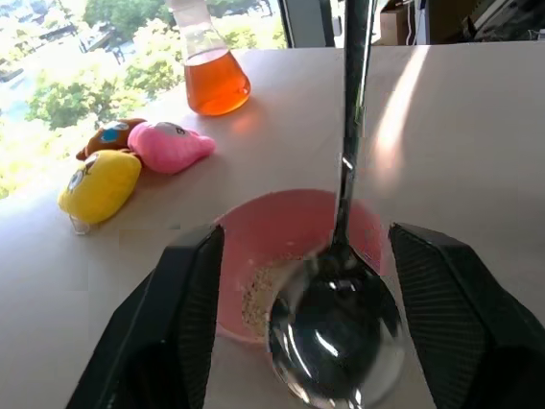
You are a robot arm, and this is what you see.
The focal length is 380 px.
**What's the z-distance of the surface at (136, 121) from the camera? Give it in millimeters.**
about 529 millimeters

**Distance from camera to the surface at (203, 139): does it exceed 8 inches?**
yes

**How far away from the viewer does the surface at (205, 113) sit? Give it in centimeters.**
about 57.4 centimeters

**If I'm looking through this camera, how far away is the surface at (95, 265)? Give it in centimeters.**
about 38.6 centimeters

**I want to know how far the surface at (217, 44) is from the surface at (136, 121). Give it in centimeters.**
about 15.7 centimeters

